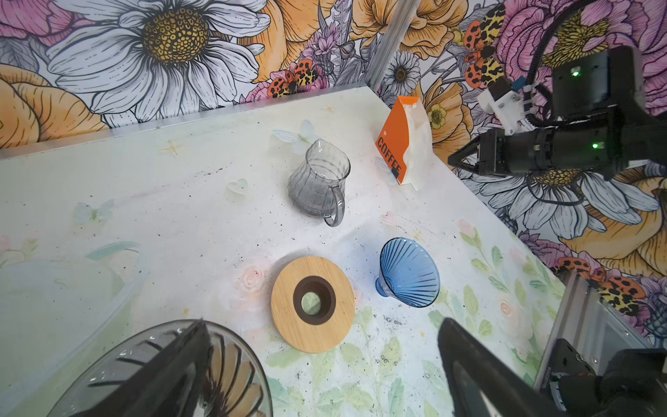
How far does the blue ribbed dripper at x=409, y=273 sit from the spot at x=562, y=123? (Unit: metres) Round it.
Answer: 0.28
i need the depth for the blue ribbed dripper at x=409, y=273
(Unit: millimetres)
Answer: 377
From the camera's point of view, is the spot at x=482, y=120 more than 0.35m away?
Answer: yes
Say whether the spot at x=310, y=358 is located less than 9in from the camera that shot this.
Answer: no
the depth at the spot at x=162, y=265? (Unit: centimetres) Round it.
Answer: 32
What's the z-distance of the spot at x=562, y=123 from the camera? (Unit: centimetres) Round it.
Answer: 31
